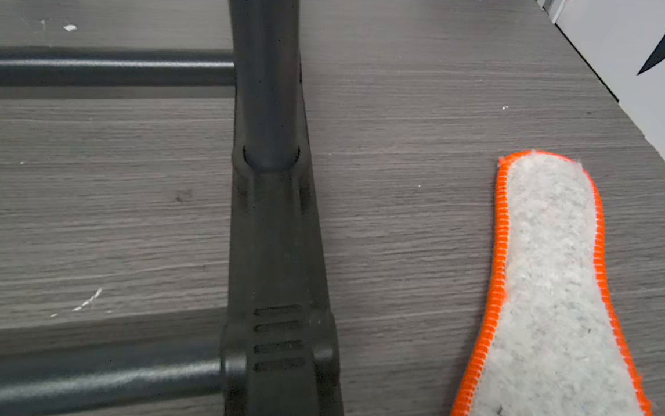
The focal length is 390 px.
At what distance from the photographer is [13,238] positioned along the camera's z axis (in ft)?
0.584

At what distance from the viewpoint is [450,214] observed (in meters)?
0.203

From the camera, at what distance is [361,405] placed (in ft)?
0.467

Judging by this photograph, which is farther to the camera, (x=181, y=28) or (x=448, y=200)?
(x=181, y=28)

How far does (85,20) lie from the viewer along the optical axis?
0.962ft

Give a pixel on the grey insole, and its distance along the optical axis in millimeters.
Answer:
(549, 326), 159 millimeters

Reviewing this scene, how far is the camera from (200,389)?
0.121 m

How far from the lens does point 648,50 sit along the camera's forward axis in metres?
0.328

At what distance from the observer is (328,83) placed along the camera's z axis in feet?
0.876

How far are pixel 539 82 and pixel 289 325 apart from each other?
0.879ft

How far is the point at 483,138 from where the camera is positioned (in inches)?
9.62

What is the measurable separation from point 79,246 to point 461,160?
19.8 centimetres

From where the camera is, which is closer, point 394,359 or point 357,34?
point 394,359

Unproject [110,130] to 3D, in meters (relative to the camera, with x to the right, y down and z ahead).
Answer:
(-0.121, -0.039, 0.223)

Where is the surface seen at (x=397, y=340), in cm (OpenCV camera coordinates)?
(2.7, 5.2, 15.8)

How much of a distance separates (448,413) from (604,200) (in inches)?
6.19

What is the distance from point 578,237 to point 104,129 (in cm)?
25.6

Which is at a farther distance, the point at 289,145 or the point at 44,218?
the point at 44,218
